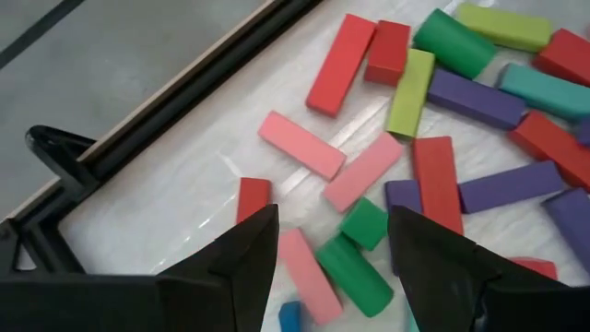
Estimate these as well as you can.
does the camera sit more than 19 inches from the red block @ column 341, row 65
nope

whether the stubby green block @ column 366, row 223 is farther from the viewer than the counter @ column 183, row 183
nope

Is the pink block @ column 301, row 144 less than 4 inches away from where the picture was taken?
nope

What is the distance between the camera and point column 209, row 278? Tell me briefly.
2.3 inches or so.

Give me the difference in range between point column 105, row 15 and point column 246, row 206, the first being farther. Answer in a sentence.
Point column 105, row 15 is 43.3 inches farther back.

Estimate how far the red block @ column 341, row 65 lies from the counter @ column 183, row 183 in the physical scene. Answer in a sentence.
My estimate is 6.9 inches.

